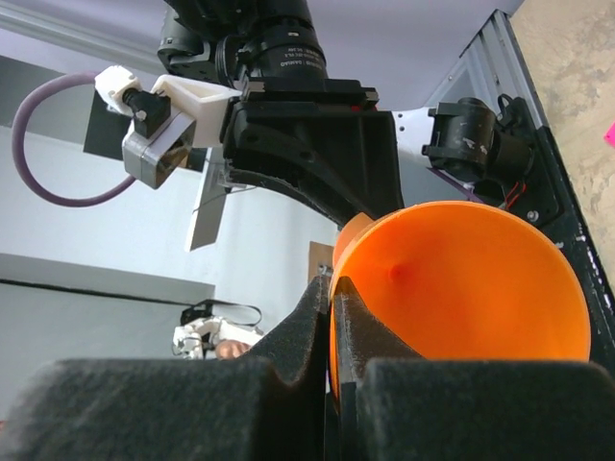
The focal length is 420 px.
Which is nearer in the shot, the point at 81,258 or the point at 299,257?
the point at 81,258

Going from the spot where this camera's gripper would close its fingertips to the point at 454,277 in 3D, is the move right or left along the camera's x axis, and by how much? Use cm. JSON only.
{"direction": "right", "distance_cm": 4.8}

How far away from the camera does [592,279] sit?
415 millimetres

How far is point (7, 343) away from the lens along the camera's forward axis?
2434 mm

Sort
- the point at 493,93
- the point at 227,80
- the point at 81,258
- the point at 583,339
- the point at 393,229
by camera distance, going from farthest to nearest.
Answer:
the point at 81,258, the point at 493,93, the point at 227,80, the point at 393,229, the point at 583,339

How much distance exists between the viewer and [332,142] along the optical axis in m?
0.26

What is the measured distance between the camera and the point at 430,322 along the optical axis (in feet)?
0.53

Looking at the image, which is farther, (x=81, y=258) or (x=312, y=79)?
(x=81, y=258)

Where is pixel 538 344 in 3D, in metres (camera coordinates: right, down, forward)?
(0.079, 0.039, 0.135)

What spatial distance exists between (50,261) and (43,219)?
26.0 centimetres

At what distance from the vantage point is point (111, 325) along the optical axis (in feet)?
8.66

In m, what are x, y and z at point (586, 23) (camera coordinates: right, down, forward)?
(0.343, -0.255, 0.488)

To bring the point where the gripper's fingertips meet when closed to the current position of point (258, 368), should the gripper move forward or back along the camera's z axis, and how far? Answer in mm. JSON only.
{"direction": "back", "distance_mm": 114}

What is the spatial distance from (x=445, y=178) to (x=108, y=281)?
99.07 inches

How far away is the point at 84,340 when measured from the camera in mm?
2554

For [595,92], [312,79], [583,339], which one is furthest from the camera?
[595,92]

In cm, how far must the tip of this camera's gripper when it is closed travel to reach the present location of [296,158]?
12.1

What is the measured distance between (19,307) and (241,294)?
50.35 inches

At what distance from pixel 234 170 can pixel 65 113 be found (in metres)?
3.27

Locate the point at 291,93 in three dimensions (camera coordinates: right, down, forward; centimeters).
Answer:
(-0.9, -8.0, 24.6)

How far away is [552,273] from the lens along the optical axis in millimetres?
128

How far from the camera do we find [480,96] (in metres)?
0.66

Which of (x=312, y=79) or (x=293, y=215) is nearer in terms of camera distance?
(x=312, y=79)

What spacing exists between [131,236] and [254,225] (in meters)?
0.77

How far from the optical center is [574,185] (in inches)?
18.29

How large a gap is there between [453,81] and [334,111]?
0.59 metres

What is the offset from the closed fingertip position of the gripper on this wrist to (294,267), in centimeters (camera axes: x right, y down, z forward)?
(-9.2, 23.3, 269.2)
